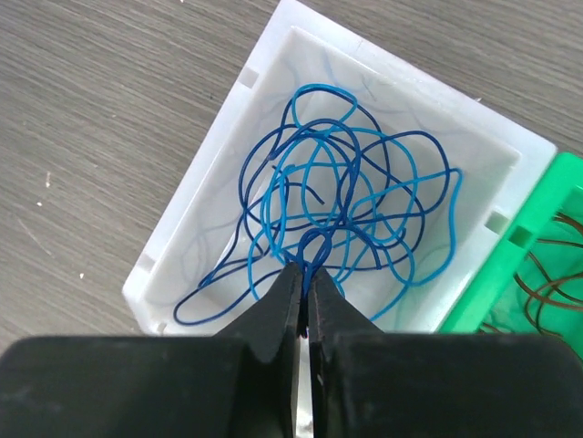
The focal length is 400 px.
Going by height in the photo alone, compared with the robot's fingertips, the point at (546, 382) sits lower.
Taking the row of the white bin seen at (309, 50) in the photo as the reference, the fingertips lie below it.
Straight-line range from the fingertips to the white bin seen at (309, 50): 8.9 cm.
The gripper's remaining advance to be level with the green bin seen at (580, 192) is 1.8 cm.
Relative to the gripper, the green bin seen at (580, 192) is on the right.
